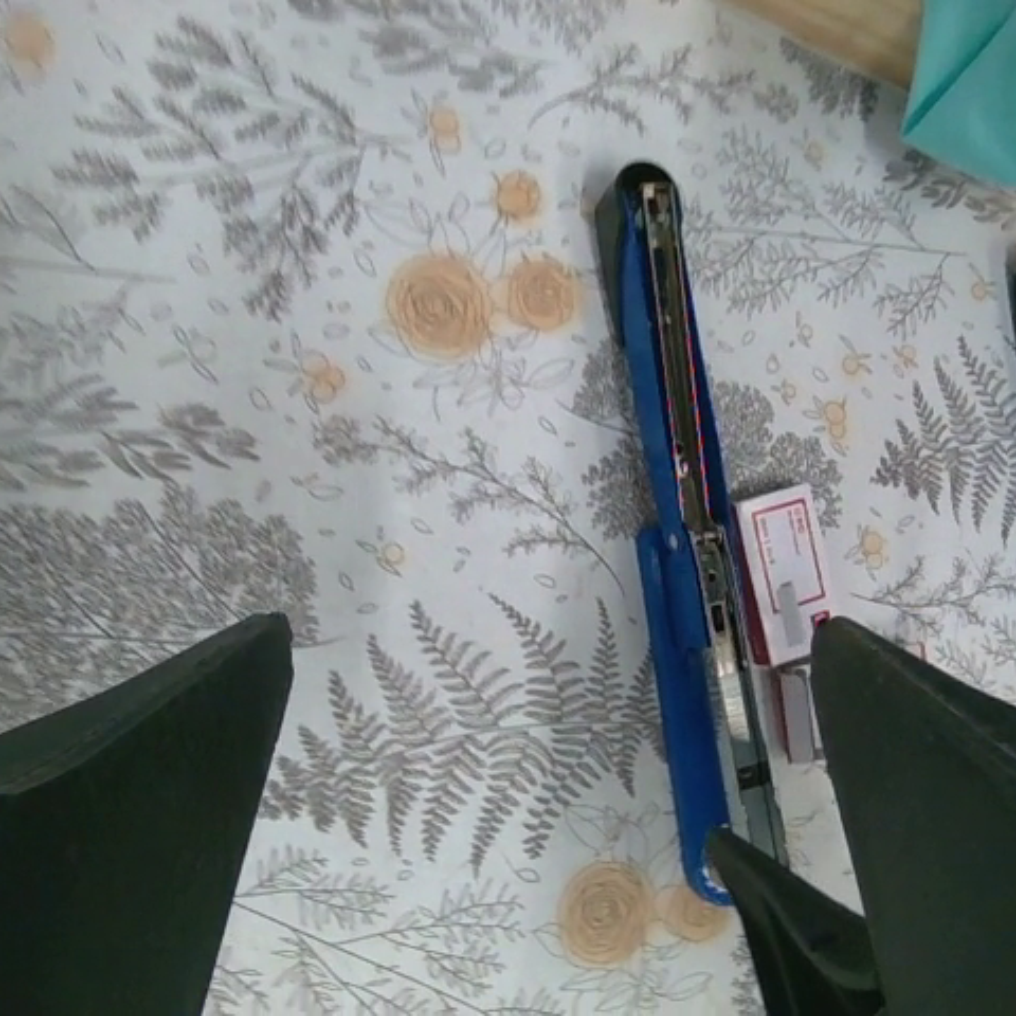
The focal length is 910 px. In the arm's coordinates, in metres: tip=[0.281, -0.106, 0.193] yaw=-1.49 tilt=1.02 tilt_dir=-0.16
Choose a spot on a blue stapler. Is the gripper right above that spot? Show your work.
Blue stapler: at (720, 773)
Spot straight below the gripper: (368, 620)
Gap right in the image ≈ 0.129 m
Gap up in the image ≈ -0.057 m
Image right, in the arm's axes = (cos(yaw), sin(yaw)) = (cos(-1.49), sin(-1.49)) = (0.081, -0.997)
Image up, in the arm's axes = (-sin(yaw), cos(yaw)) = (0.997, 0.081)
Move = gap right · image right + gap up · image up = 0.129 · (0.081, -0.997) + (-0.057) · (0.997, 0.081) = (-0.046, -0.133) m
New position = tip + move = (0.281, -0.106) + (-0.046, -0.133) = (0.235, -0.239) m
Distance to move = √((-0.046)² + (-0.133)²) = 0.141 m
Lined up (within 0.02 m)? 0.141 ≥ 0.02, so no
